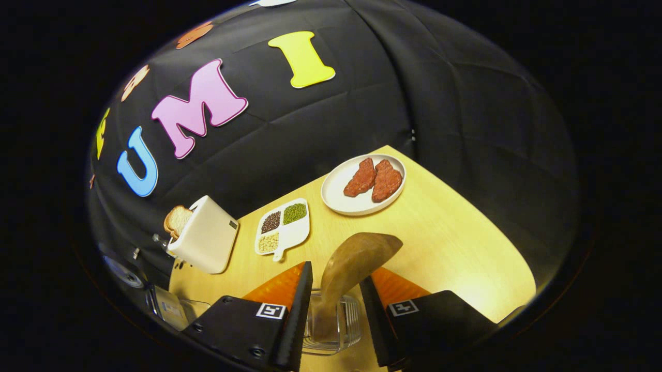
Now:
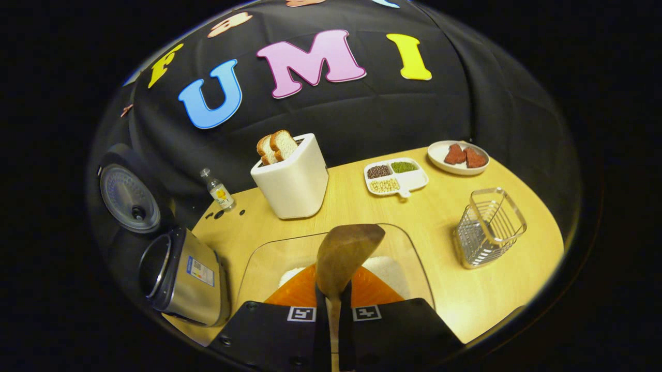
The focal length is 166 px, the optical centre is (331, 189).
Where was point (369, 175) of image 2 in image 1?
[262, 228]
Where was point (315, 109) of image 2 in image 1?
[215, 158]
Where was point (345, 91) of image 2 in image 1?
[236, 130]
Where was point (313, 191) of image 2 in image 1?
[212, 256]
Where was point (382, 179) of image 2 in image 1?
[270, 233]
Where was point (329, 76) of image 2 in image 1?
[213, 121]
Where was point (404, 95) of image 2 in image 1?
[302, 110]
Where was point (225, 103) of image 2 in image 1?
[147, 171]
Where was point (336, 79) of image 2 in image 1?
[220, 122]
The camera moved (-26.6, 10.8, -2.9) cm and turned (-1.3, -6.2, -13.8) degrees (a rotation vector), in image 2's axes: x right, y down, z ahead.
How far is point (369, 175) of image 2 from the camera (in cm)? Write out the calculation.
Same point in image 1: (262, 228)
Lens distortion: too large to triangulate
Estimated depth ≈ 45.2 cm
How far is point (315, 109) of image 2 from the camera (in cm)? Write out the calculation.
Same point in image 1: (215, 158)
Lens distortion: too large to triangulate
Estimated depth ≈ 53.4 cm
